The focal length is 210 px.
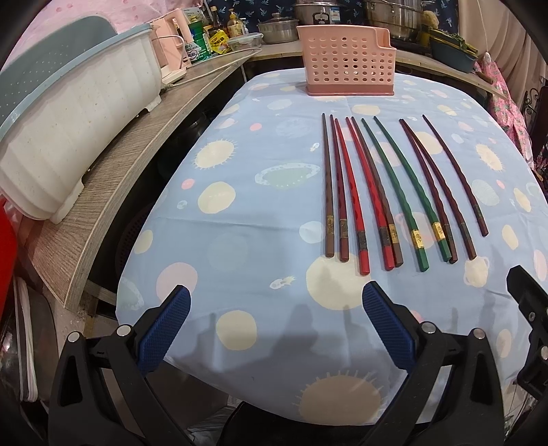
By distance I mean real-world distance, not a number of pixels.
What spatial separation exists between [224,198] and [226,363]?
0.174 meters

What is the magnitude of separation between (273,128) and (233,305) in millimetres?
258

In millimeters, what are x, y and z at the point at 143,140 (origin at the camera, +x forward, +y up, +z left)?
(247, 119, 191)

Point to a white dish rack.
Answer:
(75, 130)

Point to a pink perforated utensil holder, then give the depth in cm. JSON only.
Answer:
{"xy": [346, 62], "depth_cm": 28.7}

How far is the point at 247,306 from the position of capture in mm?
164

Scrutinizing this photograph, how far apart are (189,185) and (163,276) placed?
126 mm

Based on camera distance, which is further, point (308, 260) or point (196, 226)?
point (196, 226)

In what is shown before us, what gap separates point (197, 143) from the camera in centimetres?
32.7

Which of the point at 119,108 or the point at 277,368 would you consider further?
the point at 119,108

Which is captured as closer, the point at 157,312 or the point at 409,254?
the point at 157,312

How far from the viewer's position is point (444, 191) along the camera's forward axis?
0.186m

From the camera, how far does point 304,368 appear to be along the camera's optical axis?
0.420 feet

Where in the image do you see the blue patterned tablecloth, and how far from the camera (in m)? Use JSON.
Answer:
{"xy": [246, 213], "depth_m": 0.220}

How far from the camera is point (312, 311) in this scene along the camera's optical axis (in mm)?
153

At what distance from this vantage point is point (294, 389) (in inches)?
4.72

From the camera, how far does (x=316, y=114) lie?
1.017ft

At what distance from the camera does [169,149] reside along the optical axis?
54.9 centimetres

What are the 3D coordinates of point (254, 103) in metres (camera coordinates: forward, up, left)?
(0.372, 0.236, 0.041)

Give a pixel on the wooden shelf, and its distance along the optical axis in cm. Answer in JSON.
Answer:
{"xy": [112, 165], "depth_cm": 23.4}

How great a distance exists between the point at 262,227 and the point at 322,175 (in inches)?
3.60
